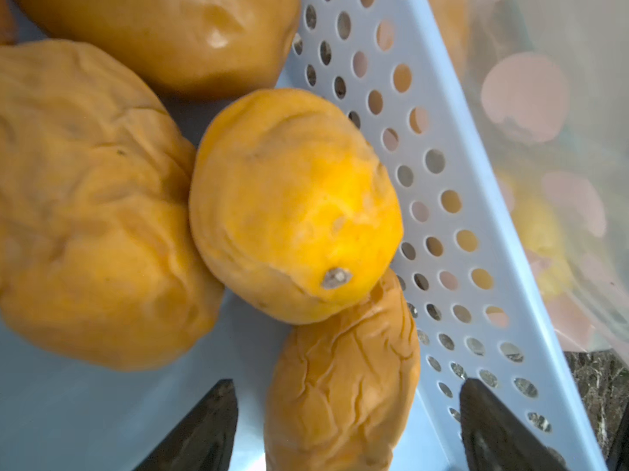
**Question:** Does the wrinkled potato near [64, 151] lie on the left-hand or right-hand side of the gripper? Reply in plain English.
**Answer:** To bring the tool in line with the wrinkled potato near [64, 151], nudge it left.

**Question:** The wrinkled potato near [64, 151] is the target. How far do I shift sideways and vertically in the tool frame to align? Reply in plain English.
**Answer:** The alignment correction needed for the wrinkled potato near [64, 151] in the gripper's frame is 6.7cm left and 7.3cm up.

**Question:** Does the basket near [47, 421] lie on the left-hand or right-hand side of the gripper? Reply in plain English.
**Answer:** To bring the tool in line with the basket near [47, 421], nudge it left.

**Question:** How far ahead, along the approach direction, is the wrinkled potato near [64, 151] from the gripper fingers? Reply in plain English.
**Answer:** The axial distance from the jaws to the wrinkled potato near [64, 151] is 0.7cm.

